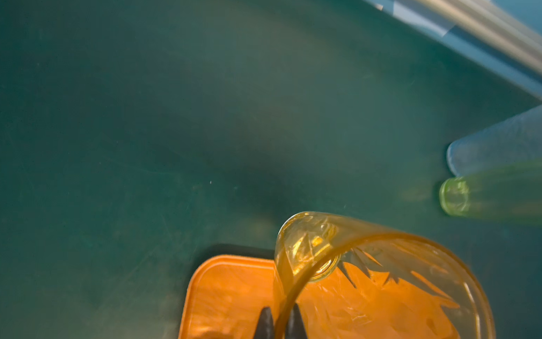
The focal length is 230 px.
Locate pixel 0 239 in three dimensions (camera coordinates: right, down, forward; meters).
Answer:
(-0.232, 0.055, 0.203)

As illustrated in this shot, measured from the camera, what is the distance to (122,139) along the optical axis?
0.25 meters

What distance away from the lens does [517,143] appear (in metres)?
0.31

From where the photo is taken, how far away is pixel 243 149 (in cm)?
28.9

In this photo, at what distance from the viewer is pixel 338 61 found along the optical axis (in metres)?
0.37

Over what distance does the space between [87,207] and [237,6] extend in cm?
29.1

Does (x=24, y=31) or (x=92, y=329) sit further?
(x=24, y=31)

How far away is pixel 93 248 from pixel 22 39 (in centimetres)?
20.4

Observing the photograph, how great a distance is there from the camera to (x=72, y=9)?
0.859 ft

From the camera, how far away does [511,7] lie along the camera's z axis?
39.3 cm

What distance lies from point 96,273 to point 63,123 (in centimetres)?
13.9

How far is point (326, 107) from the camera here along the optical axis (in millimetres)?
342

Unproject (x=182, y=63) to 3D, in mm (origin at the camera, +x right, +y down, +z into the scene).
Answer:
(-105, -116, 287)

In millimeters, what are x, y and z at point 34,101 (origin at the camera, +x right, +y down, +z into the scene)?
(-226, -60, 233)

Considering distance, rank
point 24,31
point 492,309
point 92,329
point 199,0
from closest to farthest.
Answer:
point 92,329, point 24,31, point 199,0, point 492,309

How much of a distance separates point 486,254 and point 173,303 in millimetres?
497

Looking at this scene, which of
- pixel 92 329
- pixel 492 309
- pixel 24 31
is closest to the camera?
pixel 92 329

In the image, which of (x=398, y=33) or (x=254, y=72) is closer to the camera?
(x=254, y=72)

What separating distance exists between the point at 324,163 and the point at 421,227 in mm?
188

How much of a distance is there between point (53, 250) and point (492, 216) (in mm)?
511

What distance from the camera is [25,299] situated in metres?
0.20

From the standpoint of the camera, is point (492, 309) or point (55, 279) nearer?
point (55, 279)

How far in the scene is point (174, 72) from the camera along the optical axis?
281mm
